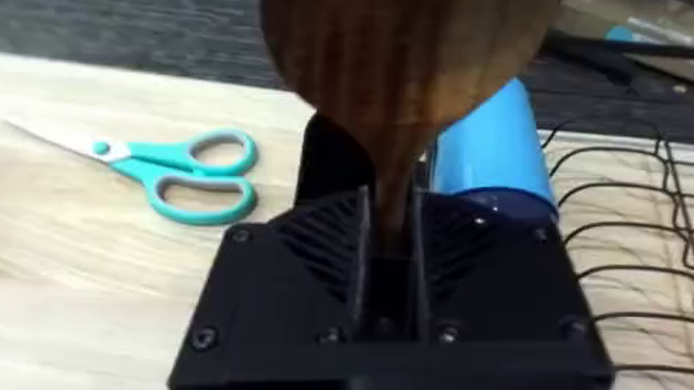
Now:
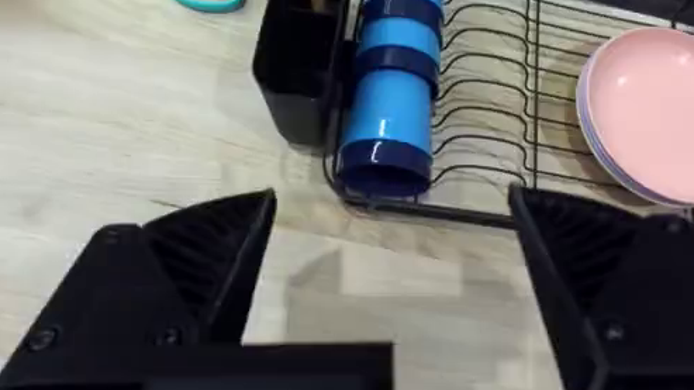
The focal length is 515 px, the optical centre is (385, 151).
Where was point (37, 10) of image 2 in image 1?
out of view
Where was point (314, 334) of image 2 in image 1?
out of view
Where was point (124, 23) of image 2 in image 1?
[81, 255]
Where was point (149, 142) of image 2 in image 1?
out of view
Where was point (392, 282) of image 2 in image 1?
out of view
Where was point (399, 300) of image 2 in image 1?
out of view
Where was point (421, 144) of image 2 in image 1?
out of view
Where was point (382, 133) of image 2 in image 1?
out of view
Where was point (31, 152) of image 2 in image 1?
out of view
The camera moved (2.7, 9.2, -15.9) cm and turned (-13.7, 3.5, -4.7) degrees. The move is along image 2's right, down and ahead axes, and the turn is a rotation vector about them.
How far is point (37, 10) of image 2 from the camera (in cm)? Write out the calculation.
Match in image 1: out of view, so can't triangulate
Estimated depth ≈ 47.4 cm
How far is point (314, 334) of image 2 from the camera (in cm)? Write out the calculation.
Match in image 1: out of view, so can't triangulate
Estimated depth ≈ 41.5 cm
